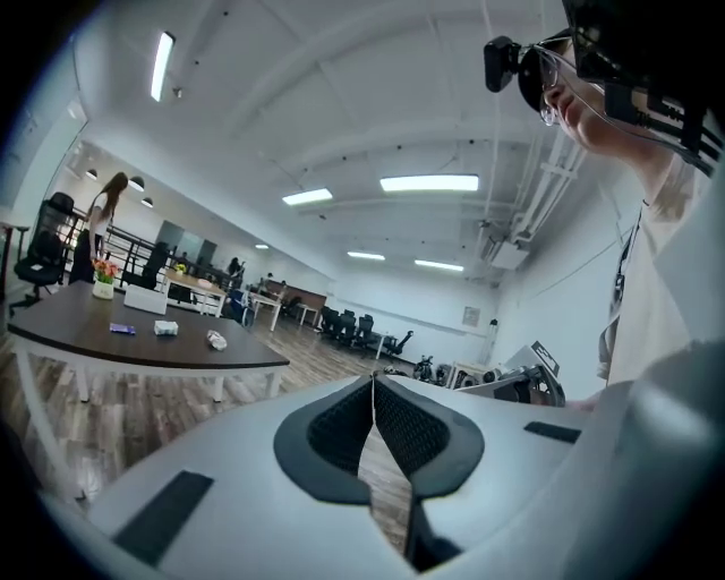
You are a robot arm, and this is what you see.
Quick sanity check: pixel (x=298, y=169) more than 17ft out from the camera?
Answer: No.
Please report the distance between the lens and pixel (x=471, y=203). I need it in feet. Roughly is fine. Number only.
Answer: 8
Along the viewing direction, how far away is pixel (x=480, y=203) in feet? Roughly is fine. Number only.
Answer: 8
